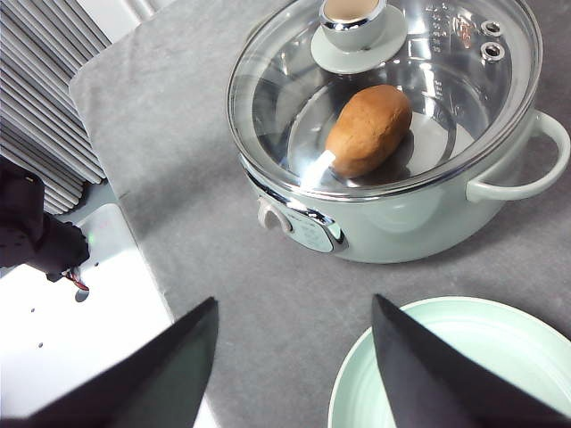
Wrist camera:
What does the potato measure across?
roughly 5.8 cm
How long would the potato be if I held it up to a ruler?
roughly 8.9 cm
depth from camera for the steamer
roughly 34.7 cm
